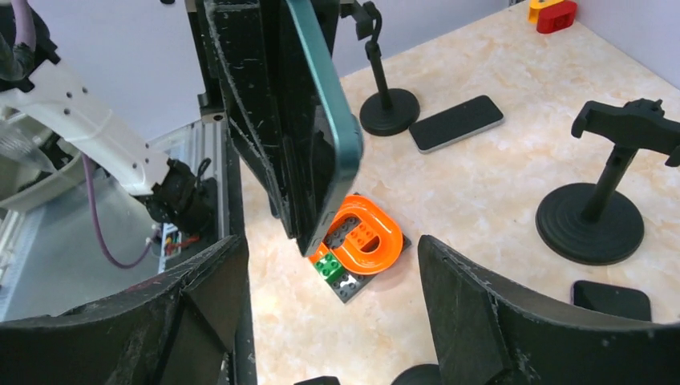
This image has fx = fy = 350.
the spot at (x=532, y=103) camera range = 56.9 cm
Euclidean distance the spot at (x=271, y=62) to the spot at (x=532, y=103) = 54.7 cm
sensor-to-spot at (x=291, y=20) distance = 11.2 cm
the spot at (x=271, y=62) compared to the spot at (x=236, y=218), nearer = the spot at (x=271, y=62)
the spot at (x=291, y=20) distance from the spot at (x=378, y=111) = 54.8 cm
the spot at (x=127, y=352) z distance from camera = 6.5 cm
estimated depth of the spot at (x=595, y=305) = 38.1 cm
